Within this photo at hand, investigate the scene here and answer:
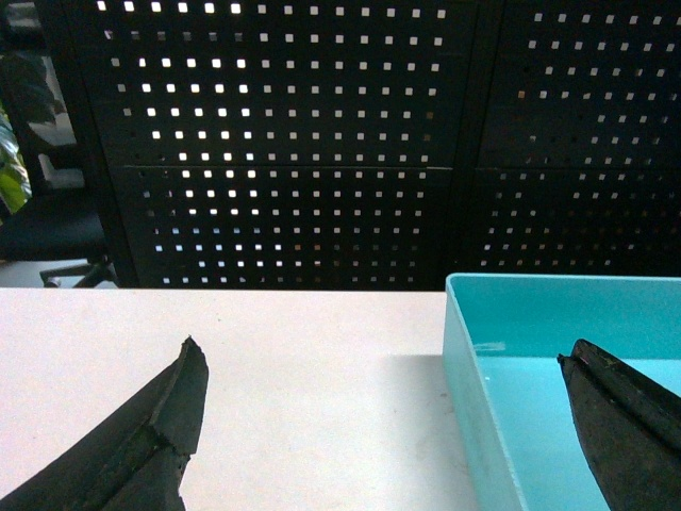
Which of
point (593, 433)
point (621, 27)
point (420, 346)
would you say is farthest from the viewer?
point (621, 27)

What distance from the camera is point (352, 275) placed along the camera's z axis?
0.839 metres

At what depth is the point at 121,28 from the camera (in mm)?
599

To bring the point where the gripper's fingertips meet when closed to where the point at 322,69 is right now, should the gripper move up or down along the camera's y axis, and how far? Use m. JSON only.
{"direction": "up", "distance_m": 0.317}

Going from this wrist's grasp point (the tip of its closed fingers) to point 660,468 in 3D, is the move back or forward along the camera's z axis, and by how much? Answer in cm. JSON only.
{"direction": "back", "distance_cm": 2.7}

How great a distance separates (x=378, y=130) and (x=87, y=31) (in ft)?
1.431

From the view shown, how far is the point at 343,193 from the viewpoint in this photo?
75.0cm

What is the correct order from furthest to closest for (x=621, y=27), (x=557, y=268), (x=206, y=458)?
(x=557, y=268)
(x=621, y=27)
(x=206, y=458)

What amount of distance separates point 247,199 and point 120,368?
1.259 feet

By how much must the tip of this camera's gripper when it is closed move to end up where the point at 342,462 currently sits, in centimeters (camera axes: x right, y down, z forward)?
(-1.5, 13.8, 25.1)

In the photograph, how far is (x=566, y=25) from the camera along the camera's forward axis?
63.2 centimetres

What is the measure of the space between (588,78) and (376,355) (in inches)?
22.38

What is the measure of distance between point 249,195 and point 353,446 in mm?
499

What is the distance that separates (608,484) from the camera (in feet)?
0.280

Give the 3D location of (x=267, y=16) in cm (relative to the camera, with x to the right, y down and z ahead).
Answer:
(-11.6, -35.0, 60.0)

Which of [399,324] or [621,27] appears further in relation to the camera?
[621,27]

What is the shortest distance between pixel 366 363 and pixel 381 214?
385 millimetres

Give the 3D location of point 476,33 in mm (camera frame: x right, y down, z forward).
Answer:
(185, -343, 630)

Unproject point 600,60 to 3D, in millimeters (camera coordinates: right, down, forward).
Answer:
(387, -320, 662)

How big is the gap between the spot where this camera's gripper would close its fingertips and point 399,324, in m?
0.409

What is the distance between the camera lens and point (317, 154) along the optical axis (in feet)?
2.335

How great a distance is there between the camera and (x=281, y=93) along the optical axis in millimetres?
656

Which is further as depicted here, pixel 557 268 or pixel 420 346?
pixel 557 268

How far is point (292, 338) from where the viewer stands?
0.479m

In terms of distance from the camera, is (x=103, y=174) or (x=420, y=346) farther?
(x=103, y=174)

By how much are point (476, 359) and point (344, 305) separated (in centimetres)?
24.4

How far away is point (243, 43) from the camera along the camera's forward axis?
0.616 meters
